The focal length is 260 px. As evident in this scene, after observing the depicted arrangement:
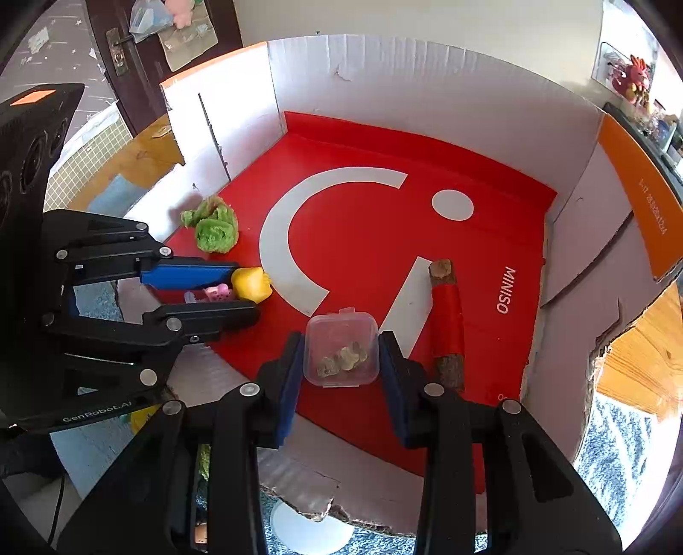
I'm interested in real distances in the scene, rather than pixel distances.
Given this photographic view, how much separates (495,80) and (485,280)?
0.13m

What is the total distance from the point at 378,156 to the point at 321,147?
0.178ft

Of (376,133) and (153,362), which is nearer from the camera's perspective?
(153,362)

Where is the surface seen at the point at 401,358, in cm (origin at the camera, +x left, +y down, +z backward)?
(-2.3, 3.3, -9.4)

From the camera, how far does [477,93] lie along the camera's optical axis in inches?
5.11

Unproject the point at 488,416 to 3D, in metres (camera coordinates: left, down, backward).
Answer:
(-0.047, 0.045, -0.065)

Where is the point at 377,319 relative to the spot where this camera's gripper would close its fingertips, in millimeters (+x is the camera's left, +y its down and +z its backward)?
(-19, -12, -6)

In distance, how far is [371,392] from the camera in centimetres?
11.1

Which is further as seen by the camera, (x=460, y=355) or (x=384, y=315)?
(x=384, y=315)

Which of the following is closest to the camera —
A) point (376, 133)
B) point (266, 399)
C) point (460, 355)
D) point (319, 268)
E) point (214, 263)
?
point (266, 399)

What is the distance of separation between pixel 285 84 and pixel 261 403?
0.25 metres

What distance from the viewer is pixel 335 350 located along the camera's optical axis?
0.12 meters

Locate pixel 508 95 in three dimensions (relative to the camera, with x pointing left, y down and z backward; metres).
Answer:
(-0.111, -0.116, -0.117)

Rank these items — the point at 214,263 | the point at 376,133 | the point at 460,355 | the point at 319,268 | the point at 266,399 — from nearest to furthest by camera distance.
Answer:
the point at 266,399
the point at 460,355
the point at 214,263
the point at 319,268
the point at 376,133

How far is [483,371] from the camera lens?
4.37 inches

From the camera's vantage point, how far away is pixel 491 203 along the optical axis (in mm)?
171

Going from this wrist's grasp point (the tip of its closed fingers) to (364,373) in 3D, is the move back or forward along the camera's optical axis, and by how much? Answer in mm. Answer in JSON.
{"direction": "back", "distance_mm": 22}

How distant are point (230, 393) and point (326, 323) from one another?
0.06m

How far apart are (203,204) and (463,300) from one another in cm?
17.2

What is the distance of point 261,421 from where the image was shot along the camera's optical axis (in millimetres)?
68

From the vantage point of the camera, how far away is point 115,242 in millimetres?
106

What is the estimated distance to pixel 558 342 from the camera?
9.8 cm

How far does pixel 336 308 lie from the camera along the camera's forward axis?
0.14m

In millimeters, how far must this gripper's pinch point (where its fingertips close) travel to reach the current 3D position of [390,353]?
37

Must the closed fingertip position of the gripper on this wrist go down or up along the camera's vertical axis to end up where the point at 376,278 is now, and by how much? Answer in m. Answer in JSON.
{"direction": "up", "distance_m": 0.033}

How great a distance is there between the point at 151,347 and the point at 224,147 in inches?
6.93

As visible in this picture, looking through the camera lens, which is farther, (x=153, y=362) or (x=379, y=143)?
(x=379, y=143)
